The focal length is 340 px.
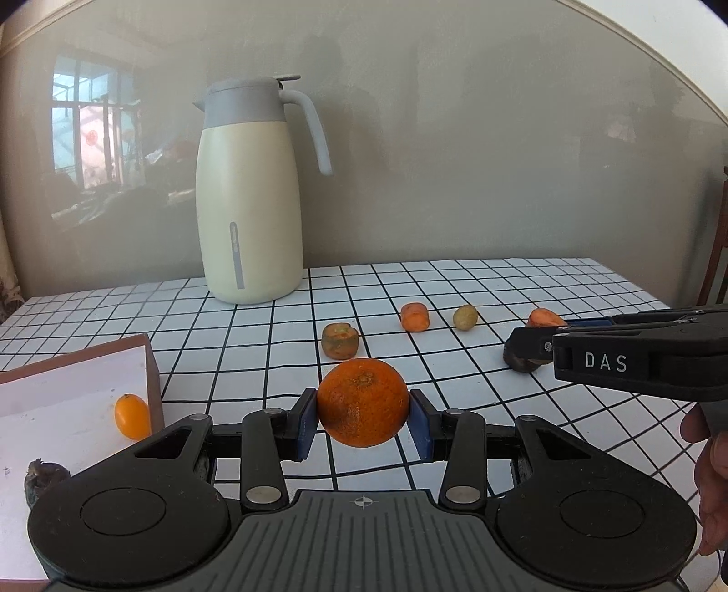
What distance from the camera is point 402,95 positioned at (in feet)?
1.43

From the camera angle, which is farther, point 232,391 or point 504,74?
point 504,74

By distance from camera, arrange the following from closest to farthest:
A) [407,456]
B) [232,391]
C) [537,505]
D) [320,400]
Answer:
[537,505] < [320,400] < [407,456] < [232,391]

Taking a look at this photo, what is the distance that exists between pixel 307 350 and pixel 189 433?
23.9 cm

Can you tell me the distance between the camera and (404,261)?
561mm

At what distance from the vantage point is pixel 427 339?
34.2cm

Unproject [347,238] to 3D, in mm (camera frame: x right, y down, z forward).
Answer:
(-26, -118, 528)

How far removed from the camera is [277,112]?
33.3 centimetres

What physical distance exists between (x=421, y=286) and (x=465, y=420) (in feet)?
1.21

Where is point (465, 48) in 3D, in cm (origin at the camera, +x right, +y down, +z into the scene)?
(16.3, -42.6, 40.6)

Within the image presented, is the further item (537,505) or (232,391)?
(232,391)

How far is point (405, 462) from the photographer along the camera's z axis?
0.21 metres

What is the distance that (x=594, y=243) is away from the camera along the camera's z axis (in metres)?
0.61

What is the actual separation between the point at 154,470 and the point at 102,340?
1.217 feet

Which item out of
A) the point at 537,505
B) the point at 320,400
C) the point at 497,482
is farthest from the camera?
the point at 497,482

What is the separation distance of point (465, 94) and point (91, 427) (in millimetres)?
637

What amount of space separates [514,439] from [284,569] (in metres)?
0.07

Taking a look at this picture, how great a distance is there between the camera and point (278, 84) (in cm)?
31.7

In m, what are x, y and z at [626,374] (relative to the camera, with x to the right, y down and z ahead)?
(0.090, 0.021, 0.090)

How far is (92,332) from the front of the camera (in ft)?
1.09

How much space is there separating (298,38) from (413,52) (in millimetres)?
175

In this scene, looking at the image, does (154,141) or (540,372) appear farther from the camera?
(154,141)

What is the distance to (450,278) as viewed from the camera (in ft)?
1.58
